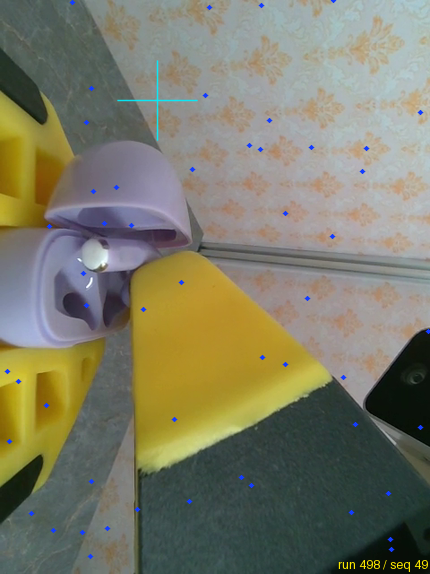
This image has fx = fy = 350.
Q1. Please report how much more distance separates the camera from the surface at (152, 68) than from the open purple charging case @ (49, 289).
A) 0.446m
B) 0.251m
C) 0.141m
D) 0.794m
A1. A) 0.446m

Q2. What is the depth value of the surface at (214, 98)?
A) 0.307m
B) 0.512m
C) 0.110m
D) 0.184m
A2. B) 0.512m

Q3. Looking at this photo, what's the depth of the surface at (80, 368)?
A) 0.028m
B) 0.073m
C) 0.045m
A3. B) 0.073m

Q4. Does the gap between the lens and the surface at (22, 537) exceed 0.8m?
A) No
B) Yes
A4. A) No

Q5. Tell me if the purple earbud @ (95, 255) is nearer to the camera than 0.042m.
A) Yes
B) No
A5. B) No

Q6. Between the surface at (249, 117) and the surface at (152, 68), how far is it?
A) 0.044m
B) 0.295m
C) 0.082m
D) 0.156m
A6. D) 0.156m

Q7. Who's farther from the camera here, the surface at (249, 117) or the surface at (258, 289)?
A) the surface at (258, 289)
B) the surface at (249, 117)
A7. A) the surface at (258, 289)

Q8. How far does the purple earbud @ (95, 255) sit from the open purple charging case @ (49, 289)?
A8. 0.011m

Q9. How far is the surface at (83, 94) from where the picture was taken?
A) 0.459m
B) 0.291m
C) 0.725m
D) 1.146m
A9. A) 0.459m

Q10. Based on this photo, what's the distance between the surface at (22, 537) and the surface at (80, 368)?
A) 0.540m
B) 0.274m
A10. A) 0.540m

